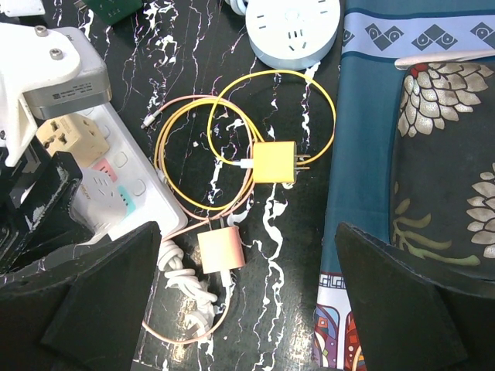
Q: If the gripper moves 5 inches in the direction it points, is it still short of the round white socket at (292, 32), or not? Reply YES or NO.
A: YES
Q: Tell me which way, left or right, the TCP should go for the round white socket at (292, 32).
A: The answer is right.
